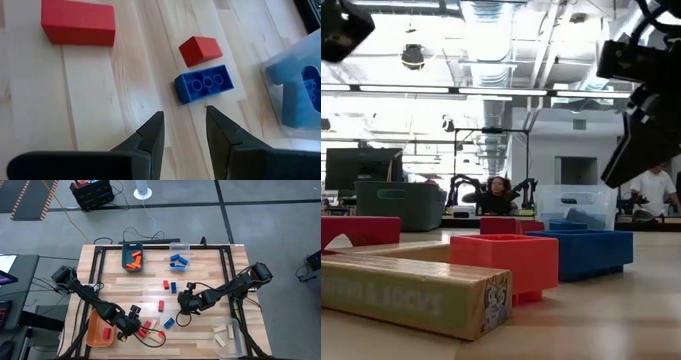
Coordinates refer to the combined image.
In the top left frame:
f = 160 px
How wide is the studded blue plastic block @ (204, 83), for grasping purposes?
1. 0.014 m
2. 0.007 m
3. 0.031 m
3
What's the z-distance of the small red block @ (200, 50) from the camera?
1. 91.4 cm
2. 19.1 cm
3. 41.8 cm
2
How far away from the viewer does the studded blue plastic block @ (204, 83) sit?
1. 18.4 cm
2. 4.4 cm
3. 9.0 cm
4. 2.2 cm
1
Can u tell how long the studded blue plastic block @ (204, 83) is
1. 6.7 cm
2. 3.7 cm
1
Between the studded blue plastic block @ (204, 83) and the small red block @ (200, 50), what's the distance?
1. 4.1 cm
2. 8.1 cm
1
